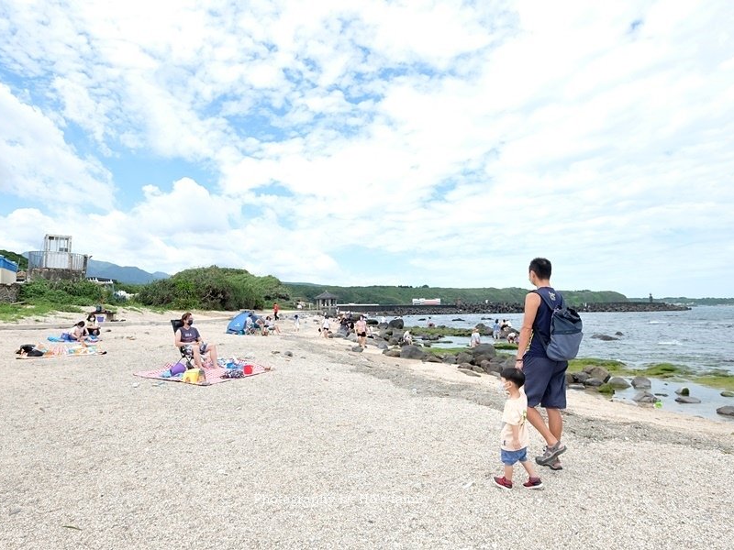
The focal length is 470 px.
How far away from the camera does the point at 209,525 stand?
3772mm

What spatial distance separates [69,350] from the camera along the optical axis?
13.1 meters

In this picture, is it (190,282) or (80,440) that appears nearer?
(80,440)

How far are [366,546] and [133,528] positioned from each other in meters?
1.86

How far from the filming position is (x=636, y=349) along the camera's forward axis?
2996 centimetres

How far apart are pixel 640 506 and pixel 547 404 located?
1.19 m

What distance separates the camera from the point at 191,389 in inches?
357

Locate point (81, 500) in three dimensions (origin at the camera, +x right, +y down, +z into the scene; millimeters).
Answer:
(-2551, 2013, 4165)

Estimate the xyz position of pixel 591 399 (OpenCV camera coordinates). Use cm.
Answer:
(629, 350, 1334)

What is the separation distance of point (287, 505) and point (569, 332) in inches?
125

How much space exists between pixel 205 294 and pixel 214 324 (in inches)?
636

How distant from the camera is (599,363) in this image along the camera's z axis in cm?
2181

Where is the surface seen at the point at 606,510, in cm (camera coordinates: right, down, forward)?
(213, 210, 424)

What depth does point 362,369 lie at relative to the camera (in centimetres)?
1341

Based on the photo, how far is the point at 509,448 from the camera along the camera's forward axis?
4.57 m

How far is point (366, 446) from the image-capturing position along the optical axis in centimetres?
586

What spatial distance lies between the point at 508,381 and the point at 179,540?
322cm

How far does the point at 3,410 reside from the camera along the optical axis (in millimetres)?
7079

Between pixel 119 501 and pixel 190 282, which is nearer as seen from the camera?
pixel 119 501

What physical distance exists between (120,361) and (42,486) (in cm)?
844

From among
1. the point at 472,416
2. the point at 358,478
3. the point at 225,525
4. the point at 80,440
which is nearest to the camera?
the point at 225,525

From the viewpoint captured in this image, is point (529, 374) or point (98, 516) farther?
point (529, 374)

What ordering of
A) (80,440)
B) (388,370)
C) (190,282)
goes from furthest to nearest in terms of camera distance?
(190,282) → (388,370) → (80,440)
